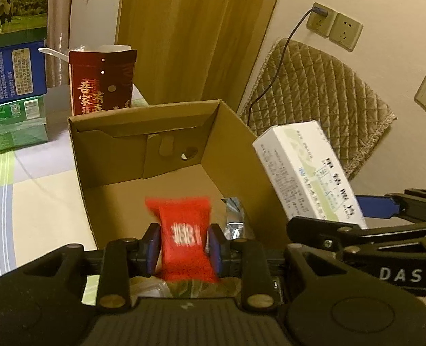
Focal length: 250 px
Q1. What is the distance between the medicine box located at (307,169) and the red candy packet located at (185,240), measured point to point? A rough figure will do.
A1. 10 cm

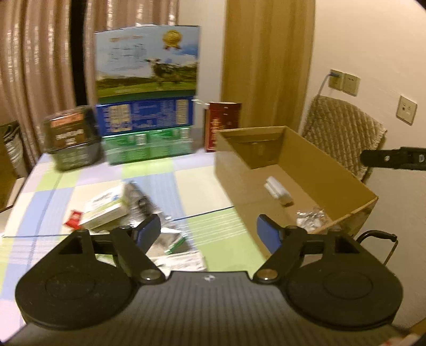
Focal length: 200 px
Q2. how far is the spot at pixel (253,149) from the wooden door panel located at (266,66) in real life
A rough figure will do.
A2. 48 cm

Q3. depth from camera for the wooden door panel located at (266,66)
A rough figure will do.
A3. 77 cm

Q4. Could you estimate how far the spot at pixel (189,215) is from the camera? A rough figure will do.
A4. 42 cm

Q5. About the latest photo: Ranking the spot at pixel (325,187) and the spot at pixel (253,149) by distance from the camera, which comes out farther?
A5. the spot at pixel (253,149)

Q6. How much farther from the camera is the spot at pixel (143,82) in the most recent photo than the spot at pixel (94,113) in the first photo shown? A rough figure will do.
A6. 20 cm

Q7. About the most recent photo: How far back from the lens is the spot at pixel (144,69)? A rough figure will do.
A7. 45 cm

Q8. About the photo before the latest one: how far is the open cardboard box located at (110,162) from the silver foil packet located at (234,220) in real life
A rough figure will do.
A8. 18 cm

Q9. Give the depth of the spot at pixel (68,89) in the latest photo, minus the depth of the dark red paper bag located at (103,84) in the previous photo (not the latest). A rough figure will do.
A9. 77 cm

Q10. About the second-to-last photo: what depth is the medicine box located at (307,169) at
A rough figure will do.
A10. 17 cm

